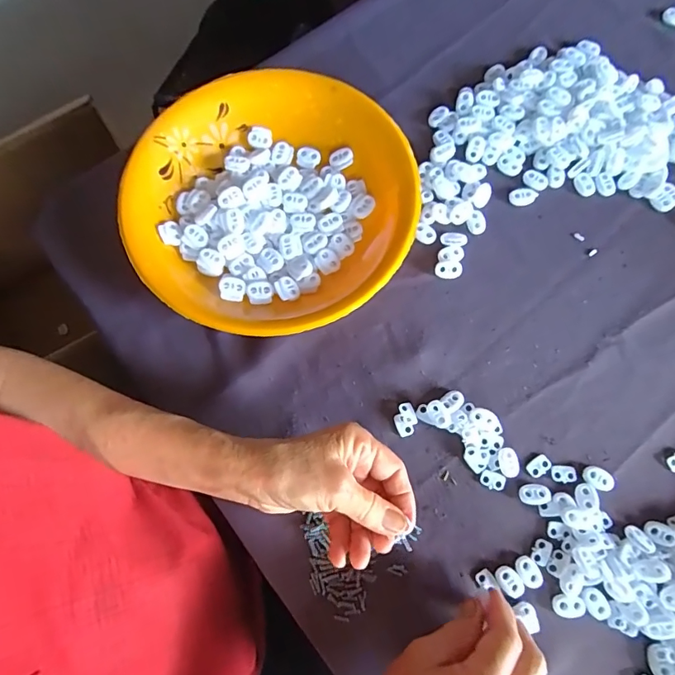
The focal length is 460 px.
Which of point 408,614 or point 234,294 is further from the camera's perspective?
point 234,294

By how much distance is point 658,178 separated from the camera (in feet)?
1.384

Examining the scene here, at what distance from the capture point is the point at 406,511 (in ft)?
0.963

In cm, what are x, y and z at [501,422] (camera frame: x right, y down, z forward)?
(13.1, 6.9, 36.3)

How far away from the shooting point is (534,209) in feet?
1.403

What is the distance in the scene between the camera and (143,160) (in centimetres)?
40.9

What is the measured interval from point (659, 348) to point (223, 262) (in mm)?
370

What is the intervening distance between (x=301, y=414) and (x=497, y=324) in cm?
18.2

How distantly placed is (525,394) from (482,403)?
38 millimetres

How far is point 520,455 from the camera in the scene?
1.169ft

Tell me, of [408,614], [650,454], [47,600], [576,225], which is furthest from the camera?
[576,225]

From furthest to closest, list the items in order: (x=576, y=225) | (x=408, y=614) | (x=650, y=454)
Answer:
(x=576, y=225)
(x=650, y=454)
(x=408, y=614)

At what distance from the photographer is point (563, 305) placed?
396 millimetres

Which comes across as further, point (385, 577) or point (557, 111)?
point (557, 111)

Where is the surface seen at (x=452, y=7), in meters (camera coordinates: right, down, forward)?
(0.119, -0.337, 0.505)

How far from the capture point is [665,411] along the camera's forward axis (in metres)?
0.365

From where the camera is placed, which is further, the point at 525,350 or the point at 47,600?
the point at 525,350

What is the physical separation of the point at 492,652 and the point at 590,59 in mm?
525

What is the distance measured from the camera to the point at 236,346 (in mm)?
383

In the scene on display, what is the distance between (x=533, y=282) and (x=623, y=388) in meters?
0.113

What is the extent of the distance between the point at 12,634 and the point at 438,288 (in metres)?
0.357

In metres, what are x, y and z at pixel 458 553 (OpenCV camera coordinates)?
(0.091, 0.164, 0.334)

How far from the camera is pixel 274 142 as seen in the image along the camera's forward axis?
0.440m
